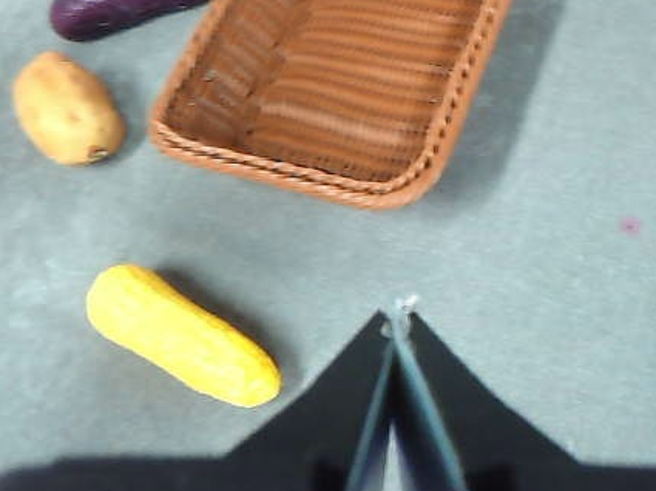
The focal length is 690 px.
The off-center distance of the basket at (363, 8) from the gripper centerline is 2.8 cm left.
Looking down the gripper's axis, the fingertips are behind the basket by 40.2 cm.
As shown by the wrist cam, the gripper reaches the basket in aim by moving up.
